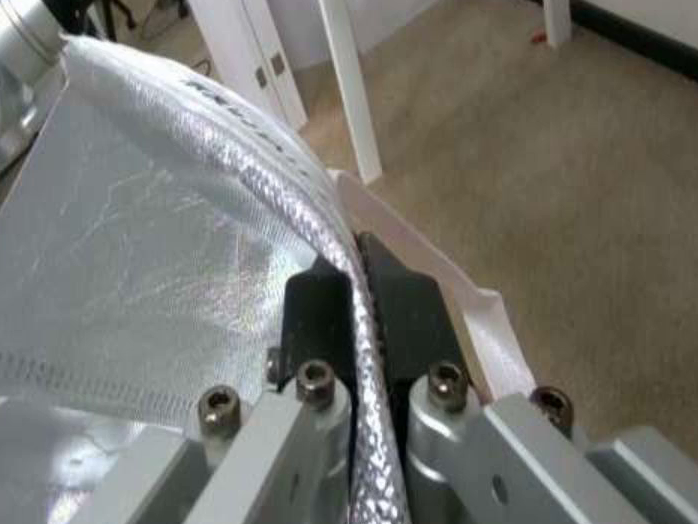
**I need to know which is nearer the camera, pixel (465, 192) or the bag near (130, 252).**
The bag near (130, 252)

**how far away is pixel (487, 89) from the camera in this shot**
122.2 cm

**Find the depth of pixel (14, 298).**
17.8 cm

